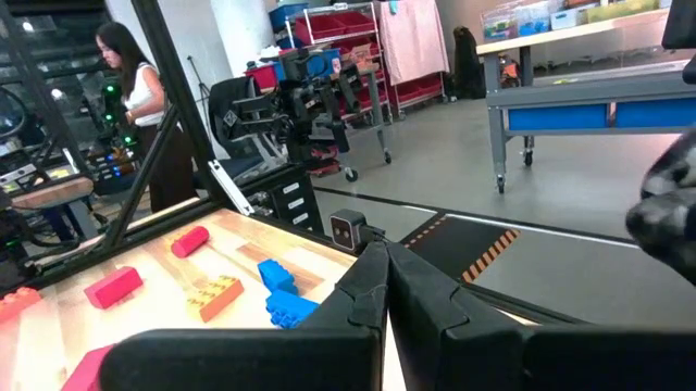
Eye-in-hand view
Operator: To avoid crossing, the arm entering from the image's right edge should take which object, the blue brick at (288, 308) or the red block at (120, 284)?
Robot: the blue brick
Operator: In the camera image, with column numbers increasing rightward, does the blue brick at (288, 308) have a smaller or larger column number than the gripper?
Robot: smaller
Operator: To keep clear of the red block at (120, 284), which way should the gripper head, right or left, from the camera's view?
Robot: right
